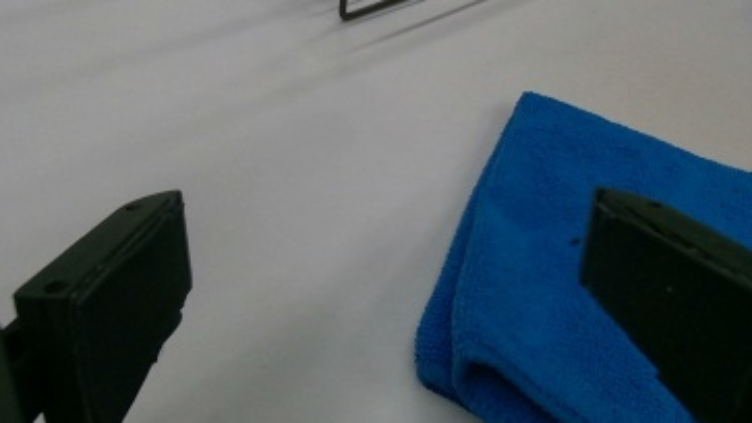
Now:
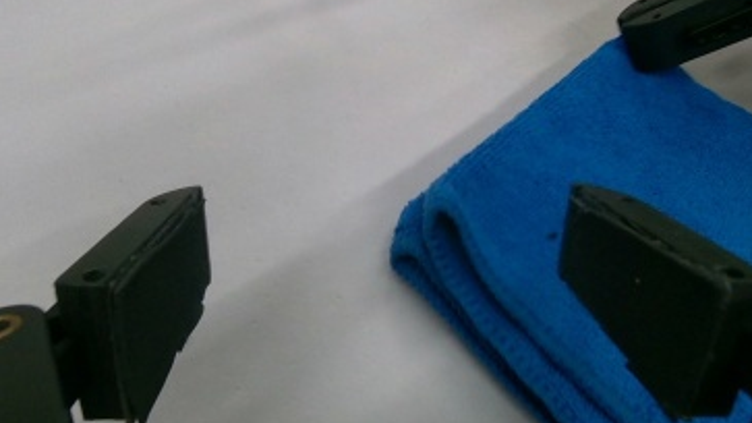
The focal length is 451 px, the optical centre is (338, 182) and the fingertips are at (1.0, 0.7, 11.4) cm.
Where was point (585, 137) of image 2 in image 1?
[579, 156]
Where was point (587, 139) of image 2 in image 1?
[581, 158]
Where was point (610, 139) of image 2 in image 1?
[600, 160]
